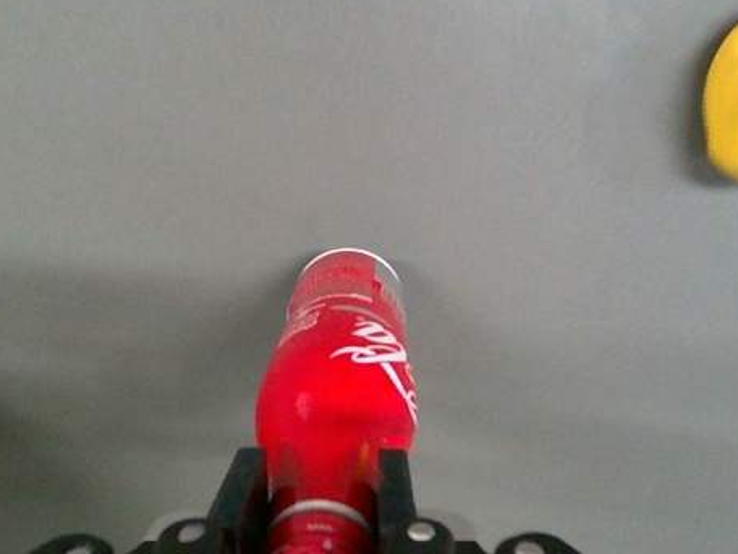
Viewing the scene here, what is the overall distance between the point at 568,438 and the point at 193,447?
0.707 feet

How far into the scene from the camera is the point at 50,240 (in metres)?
0.31

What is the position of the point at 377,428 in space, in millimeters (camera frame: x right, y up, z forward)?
(2, -38, 156)

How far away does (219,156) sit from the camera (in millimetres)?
308

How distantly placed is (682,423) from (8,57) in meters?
0.41

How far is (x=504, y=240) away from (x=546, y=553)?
241 millimetres

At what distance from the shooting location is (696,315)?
349mm

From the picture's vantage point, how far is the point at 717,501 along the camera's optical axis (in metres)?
0.38

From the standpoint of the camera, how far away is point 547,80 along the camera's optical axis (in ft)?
1.01

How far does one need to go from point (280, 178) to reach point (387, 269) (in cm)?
7.1

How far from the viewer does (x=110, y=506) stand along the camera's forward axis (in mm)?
357

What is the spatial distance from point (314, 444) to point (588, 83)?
0.24 meters

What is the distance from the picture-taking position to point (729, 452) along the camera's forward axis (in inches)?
14.74

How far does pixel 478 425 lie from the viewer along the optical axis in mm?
358

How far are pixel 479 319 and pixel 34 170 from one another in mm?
242

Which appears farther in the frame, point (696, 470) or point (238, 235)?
point (696, 470)

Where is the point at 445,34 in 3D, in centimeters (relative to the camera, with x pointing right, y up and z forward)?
(3.7, 11.7, 30.0)

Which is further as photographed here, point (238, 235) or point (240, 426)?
point (240, 426)

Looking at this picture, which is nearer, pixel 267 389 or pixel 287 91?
pixel 267 389

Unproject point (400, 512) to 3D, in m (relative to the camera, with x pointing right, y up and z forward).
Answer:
(0.006, -0.044, 0.117)

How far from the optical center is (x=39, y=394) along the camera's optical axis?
336 mm

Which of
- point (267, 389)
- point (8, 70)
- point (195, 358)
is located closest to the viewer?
point (267, 389)

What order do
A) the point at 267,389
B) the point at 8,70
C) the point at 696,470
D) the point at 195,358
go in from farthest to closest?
the point at 696,470 → the point at 195,358 → the point at 8,70 → the point at 267,389
